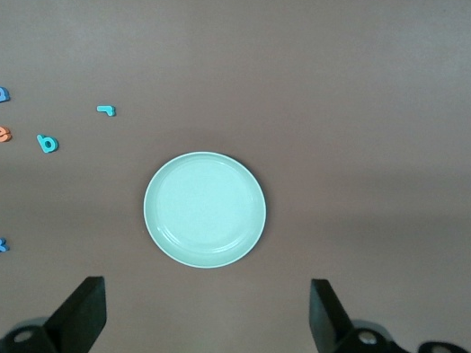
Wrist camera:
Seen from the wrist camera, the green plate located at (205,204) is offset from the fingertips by 0.03 m left.
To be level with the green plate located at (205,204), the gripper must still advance 0.41 m.
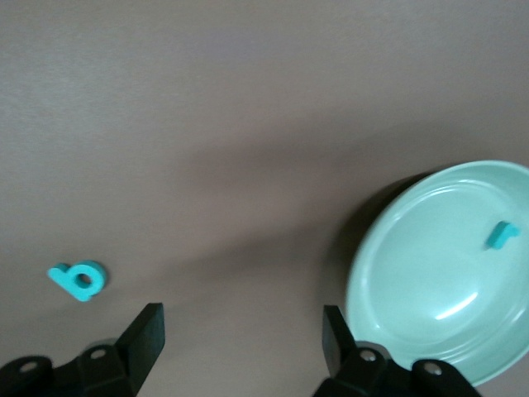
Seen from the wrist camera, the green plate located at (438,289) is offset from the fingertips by 0.16 m right.
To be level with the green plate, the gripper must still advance 0.10 m.
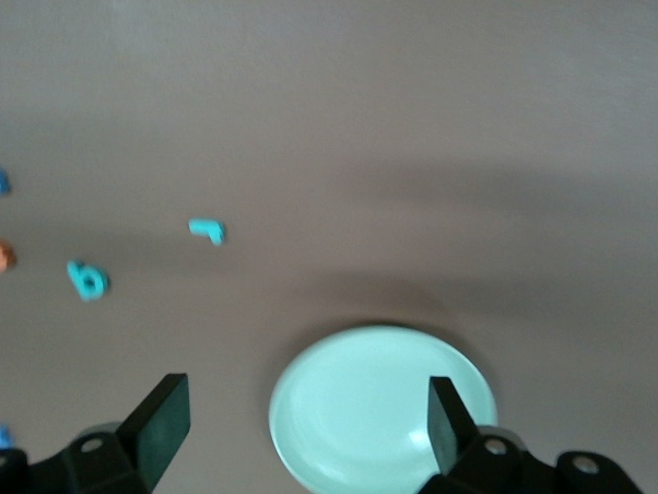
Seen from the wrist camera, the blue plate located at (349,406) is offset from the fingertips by 0.02 m right.
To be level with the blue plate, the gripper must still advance 0.21 m.
